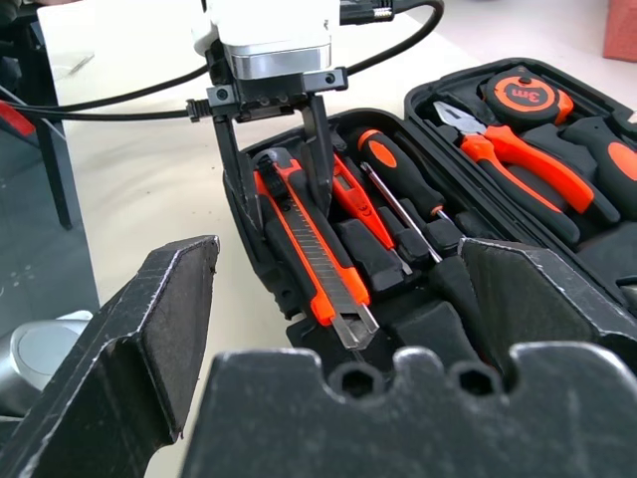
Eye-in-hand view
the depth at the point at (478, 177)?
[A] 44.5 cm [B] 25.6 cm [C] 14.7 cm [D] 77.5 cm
[B] 25.6 cm

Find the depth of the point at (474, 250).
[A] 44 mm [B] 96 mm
[B] 96 mm

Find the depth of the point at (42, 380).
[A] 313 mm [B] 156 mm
[A] 313 mm

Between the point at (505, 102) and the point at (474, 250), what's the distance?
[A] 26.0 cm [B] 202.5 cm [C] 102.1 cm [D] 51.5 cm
[A] 26.0 cm

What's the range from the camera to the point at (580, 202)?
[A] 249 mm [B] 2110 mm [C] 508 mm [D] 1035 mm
[A] 249 mm

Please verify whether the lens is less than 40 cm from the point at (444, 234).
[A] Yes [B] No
[A] Yes

